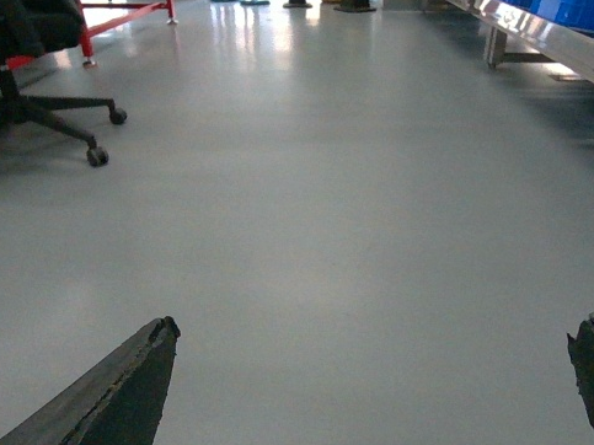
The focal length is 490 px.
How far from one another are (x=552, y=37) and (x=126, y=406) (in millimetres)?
1829

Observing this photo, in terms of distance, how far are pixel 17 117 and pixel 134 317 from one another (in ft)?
3.379

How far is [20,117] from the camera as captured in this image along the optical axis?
1.650 metres

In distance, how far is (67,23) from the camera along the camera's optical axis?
1493mm

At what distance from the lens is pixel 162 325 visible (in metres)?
0.099

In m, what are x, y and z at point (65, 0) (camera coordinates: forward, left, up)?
(1.489, 0.679, 0.655)

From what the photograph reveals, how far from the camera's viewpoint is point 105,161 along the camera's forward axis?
1605mm

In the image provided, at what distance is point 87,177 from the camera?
1519 millimetres

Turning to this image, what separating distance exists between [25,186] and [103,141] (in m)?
0.352

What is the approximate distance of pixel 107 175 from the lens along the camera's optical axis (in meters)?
1.532

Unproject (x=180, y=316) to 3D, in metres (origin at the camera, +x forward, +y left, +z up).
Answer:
(0.975, 0.226, -0.183)

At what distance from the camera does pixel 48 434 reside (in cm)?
7.2

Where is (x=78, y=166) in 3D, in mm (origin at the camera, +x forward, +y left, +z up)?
(1593, 686, 176)

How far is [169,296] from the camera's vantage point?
1.025 metres

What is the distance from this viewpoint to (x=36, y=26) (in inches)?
55.71
